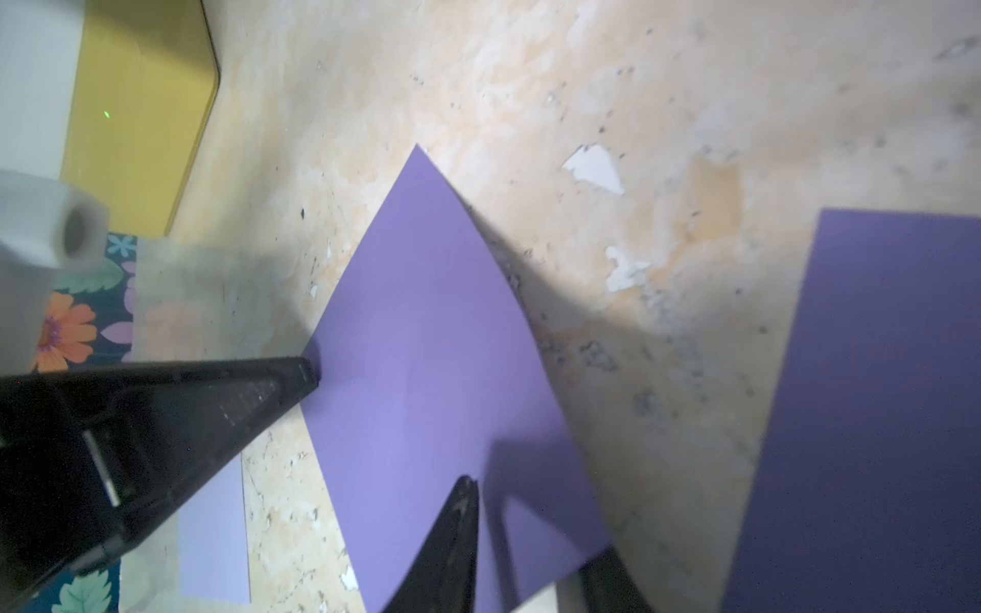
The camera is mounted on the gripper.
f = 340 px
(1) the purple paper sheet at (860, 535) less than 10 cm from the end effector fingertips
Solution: yes
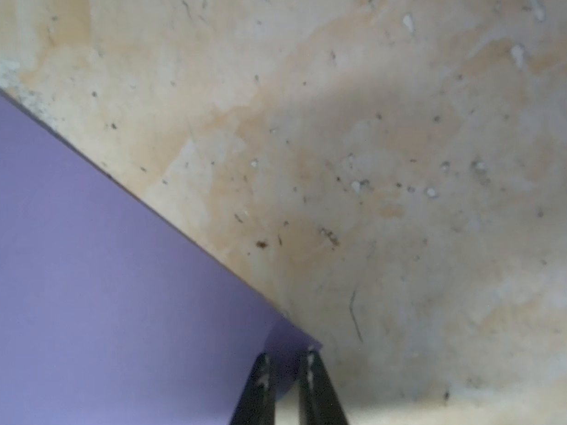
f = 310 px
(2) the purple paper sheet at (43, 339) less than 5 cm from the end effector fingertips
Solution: no
